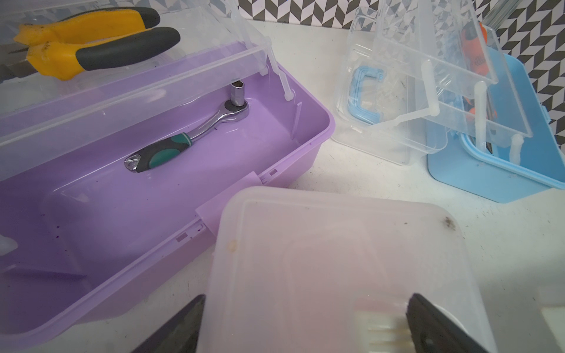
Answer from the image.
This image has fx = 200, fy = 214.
Input: Determine the lateral and vertical displacement of the end effector required to align it with the ratchet wrench at (184, 141) in the gripper's frame. Report lengths in mm. Answer in JSON. Count right and down as positive.
Output: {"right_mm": -129, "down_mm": -25}
Input: From the tips of the fingers, how far forward along the approach axis is the ratchet wrench at (184, 141)? Report lengths in mm. Answer in JSON.
Output: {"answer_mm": 167}
